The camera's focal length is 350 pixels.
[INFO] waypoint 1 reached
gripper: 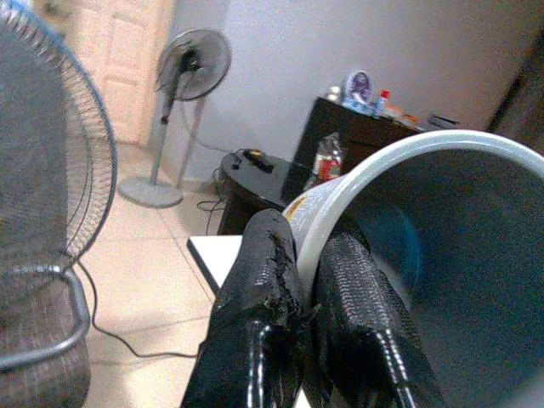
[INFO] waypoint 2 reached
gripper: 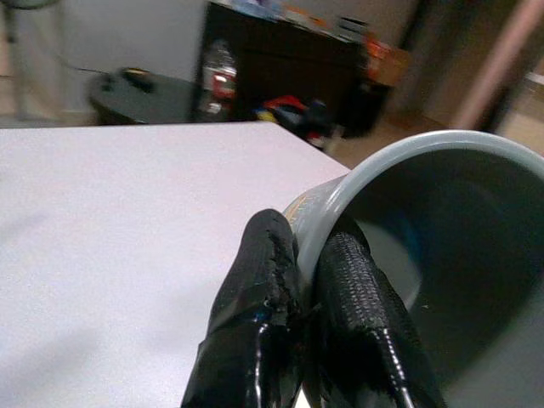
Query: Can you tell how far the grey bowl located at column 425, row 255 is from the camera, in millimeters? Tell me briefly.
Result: Around 137 millimeters.
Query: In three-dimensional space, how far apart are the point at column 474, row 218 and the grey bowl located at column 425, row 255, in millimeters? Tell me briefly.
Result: roughly 28 millimeters
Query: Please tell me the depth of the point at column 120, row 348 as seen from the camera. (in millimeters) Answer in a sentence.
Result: The point at column 120, row 348 sits about 252 millimeters away.
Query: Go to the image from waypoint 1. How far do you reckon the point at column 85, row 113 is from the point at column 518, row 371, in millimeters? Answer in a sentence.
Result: That's roughly 585 millimeters.
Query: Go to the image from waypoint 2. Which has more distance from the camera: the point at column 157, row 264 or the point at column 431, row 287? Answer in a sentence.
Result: The point at column 157, row 264 is further.
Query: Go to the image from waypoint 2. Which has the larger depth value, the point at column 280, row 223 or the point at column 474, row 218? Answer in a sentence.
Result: The point at column 474, row 218 is deeper.
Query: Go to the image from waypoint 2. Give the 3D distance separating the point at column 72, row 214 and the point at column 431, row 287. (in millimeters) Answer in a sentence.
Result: The distance is about 345 millimeters.
